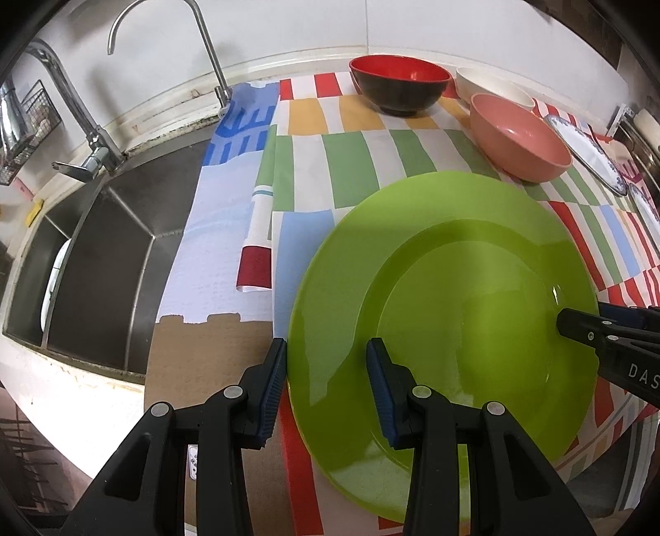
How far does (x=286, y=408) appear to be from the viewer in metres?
0.129

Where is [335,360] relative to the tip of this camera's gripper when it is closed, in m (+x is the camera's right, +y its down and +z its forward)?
(0.004, 0.003, -0.016)

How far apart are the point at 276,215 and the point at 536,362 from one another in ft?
0.697

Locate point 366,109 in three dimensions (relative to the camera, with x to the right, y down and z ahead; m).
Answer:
(0.049, -0.216, 0.265)

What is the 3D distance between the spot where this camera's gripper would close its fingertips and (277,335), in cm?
3.3

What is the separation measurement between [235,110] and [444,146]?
272 millimetres

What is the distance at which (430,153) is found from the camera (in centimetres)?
21.7

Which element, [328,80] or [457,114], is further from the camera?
[328,80]

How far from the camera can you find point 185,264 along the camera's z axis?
0.638 ft

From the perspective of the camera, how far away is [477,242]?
139mm

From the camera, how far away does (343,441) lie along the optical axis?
0.326 ft

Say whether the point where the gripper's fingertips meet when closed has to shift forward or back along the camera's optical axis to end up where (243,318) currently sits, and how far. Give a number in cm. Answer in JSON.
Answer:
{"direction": "forward", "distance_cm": 3.0}

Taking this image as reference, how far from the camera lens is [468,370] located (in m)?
0.121

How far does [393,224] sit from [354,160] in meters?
0.117

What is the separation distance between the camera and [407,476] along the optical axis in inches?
3.55

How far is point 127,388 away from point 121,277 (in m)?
0.352

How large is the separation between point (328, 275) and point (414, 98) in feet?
0.741

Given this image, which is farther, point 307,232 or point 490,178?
point 307,232

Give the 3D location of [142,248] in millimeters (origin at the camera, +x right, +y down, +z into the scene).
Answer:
(-405, -70, 446)

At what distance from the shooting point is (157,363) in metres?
0.153

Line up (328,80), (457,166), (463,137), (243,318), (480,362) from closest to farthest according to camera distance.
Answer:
(480,362), (243,318), (457,166), (463,137), (328,80)

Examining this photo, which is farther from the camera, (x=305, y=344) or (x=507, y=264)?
(x=507, y=264)

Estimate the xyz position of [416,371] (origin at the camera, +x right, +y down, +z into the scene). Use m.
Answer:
(0.047, 0.048, 0.122)

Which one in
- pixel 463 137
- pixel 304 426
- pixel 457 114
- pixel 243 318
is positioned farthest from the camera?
pixel 457 114

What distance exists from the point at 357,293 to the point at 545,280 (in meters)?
0.136

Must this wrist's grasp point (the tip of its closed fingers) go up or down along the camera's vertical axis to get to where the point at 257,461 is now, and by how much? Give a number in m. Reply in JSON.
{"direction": "down", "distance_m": 0.074}

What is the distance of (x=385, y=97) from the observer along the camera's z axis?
21.7 cm
